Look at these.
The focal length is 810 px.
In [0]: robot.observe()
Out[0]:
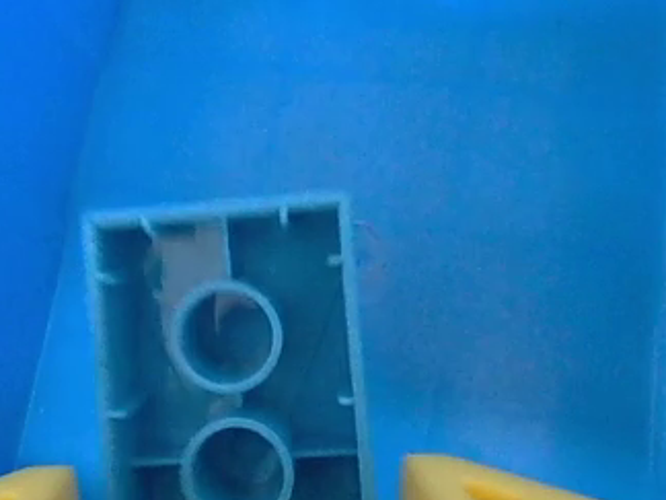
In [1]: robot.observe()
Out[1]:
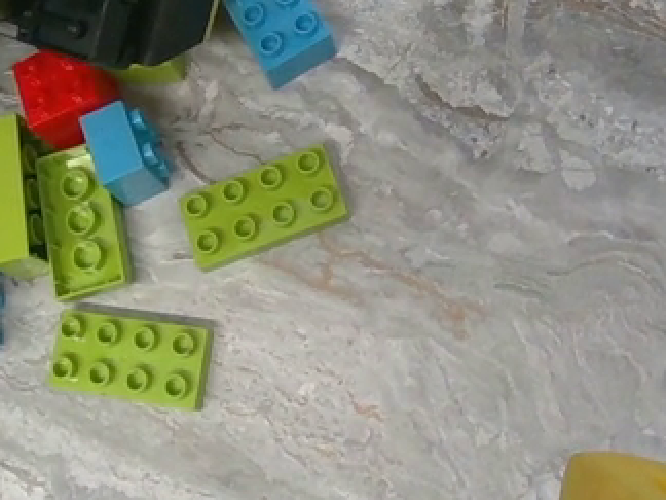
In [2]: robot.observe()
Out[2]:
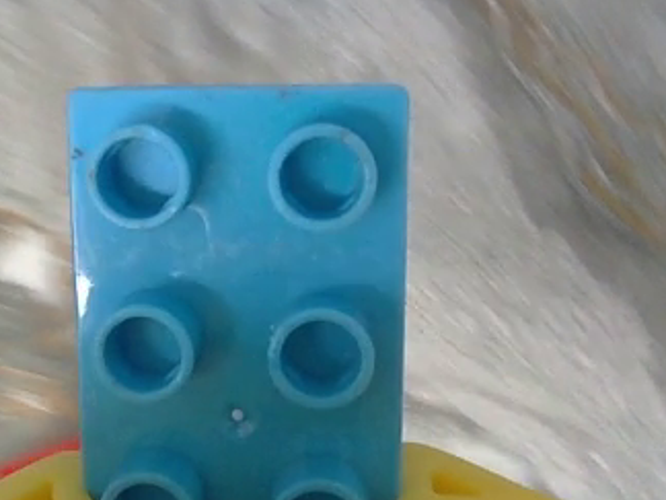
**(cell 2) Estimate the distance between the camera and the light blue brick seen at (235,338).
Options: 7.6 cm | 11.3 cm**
7.6 cm

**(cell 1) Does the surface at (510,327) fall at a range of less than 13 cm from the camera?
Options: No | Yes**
No

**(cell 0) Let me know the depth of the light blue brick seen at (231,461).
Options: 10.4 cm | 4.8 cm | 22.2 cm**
10.4 cm

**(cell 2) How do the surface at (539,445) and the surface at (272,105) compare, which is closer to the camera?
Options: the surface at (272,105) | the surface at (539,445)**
the surface at (272,105)

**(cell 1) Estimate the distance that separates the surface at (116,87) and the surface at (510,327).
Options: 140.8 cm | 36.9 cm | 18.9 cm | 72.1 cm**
18.9 cm

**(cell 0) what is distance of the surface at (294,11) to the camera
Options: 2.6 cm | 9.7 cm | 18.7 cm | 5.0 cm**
18.7 cm

